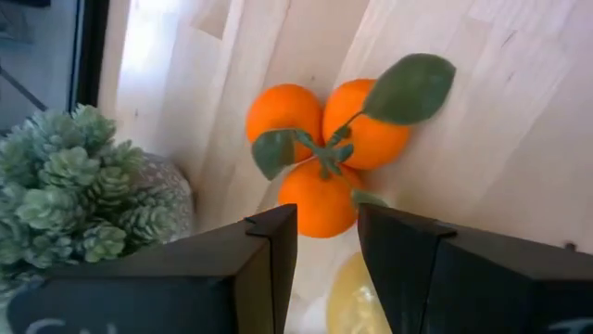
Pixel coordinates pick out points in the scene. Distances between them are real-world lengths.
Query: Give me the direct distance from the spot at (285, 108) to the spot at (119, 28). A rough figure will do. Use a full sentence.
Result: The spot at (119, 28) lies at a distance from the spot at (285, 108) of about 21 cm.
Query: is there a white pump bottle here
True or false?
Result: false
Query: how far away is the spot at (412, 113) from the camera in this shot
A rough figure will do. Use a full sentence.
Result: Looking through the camera, the spot at (412, 113) is about 13 cm away.
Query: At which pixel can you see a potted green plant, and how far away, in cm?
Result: (83, 186), 16 cm
